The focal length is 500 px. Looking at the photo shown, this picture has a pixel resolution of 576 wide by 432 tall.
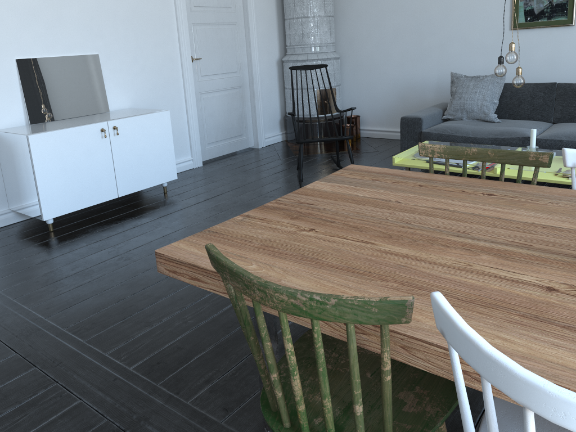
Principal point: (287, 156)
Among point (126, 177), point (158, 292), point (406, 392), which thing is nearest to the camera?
point (406, 392)

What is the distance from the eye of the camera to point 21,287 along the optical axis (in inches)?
108

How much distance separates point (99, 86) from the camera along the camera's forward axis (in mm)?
4297

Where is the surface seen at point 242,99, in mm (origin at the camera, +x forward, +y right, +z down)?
(5842, -541, -674)

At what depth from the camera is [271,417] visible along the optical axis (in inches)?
42.3

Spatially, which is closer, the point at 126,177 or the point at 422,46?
the point at 126,177

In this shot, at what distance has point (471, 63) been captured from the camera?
5322 millimetres

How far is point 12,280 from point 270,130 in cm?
379

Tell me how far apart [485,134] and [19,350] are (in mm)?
3729

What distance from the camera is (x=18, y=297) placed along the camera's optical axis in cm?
264

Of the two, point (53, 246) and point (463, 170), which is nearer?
point (463, 170)

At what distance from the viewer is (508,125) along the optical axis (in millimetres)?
4445

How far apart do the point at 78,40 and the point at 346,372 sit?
12.5ft

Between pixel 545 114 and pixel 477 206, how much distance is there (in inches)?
142

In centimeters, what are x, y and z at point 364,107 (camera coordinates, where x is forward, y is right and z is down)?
(623, 97, -63)

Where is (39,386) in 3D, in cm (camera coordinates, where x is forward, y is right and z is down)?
(191, -96, 89)

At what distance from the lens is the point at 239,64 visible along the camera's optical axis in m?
5.75

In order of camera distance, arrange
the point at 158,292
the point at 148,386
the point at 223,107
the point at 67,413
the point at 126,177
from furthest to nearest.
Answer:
the point at 223,107 > the point at 126,177 > the point at 158,292 > the point at 148,386 > the point at 67,413

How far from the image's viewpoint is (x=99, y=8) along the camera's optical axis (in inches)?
168

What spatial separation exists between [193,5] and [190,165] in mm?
1664

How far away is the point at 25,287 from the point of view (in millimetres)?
2750

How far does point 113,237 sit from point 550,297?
3.01 meters

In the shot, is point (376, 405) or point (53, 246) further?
point (53, 246)
